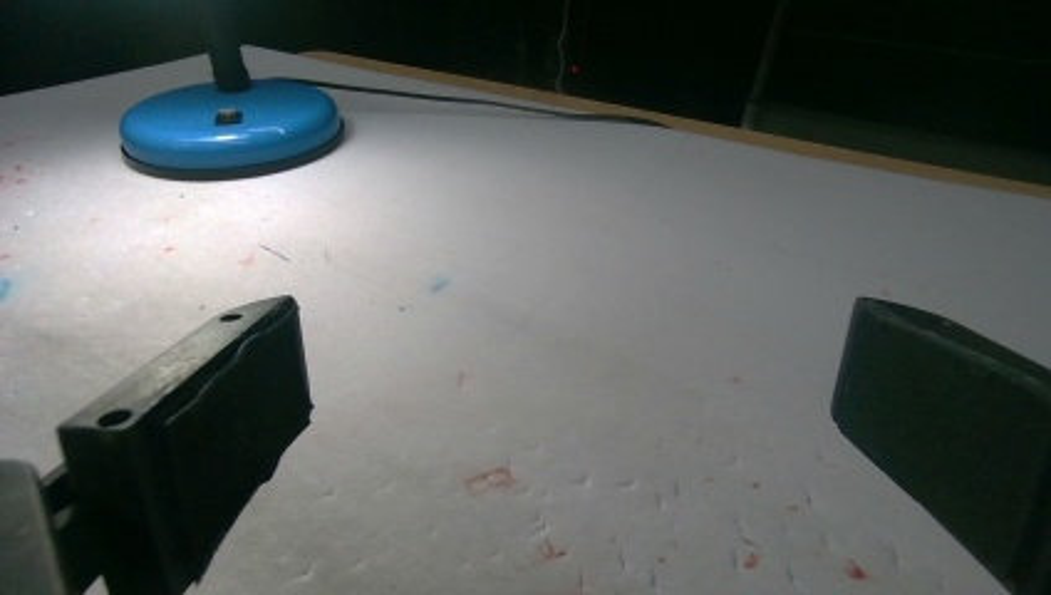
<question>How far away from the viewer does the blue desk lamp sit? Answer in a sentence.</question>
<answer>Relative to the camera, the blue desk lamp sits at a depth of 0.335 m.</answer>
